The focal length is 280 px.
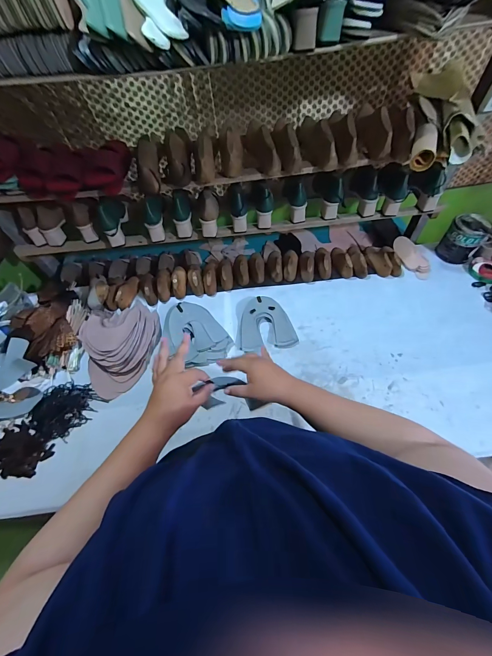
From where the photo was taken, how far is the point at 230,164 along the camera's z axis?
764 mm

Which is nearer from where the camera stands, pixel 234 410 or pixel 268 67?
pixel 234 410

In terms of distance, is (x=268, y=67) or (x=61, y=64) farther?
(x=268, y=67)

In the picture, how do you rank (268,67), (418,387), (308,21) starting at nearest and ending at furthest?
(308,21) < (418,387) < (268,67)

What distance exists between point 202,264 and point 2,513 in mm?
982

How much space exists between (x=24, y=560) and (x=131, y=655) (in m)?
0.272

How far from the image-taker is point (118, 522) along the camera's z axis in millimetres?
258

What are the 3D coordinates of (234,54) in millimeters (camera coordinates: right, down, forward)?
(-23, -537, 554)

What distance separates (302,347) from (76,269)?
964 mm

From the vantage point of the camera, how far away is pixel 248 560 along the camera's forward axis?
0.207 metres

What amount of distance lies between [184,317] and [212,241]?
1.784 feet

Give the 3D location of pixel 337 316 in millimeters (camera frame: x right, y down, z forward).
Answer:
(287, -35, 882)

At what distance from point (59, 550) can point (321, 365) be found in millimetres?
670

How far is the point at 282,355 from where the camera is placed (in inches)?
33.01

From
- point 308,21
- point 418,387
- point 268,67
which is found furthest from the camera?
point 268,67

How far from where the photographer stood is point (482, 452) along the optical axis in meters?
0.660

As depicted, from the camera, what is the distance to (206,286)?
96.1cm

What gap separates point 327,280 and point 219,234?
0.403m

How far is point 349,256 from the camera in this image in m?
0.940

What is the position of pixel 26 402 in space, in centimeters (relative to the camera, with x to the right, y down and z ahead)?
(-61.9, 21.0, 79.5)

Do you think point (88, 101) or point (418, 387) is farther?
point (88, 101)

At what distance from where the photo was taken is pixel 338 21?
0.553m

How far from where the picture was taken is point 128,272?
1179 millimetres
